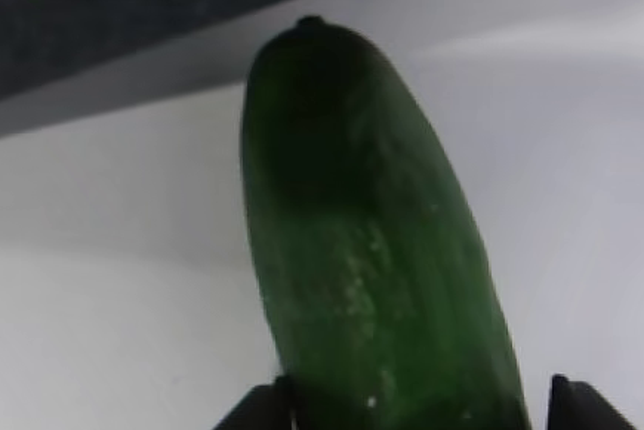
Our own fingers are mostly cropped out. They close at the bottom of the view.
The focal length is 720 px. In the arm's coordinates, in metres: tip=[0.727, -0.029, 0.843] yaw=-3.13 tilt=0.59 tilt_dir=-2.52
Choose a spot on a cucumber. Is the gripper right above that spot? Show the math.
Cucumber: pixel (376, 346)
Going straight down, the gripper lands at: (417, 425)
Offset right in the image: about -0.012 m
Offset up in the image: about 0.016 m
Image right, in the arm's axes = (cos(yaw), sin(yaw)) = (cos(-3.13), sin(-3.13)) = (-1.000, -0.012)
Image up, in the arm's axes = (-sin(yaw), cos(yaw)) = (0.012, -1.000)
Move = offset right * image right + offset up * image up = -0.012 * (-1.000, -0.012) + 0.016 * (0.012, -1.000) = (0.012, -0.016) m
New position = tip + move = (0.727, -0.029) + (0.012, -0.016) = (0.739, -0.045) m
Distance to move = sqrt(0.012^2 + (-0.016)^2) = 0.02000 m
Lined up (within 0.02 m)? 0.02000 >= 0.02, so no
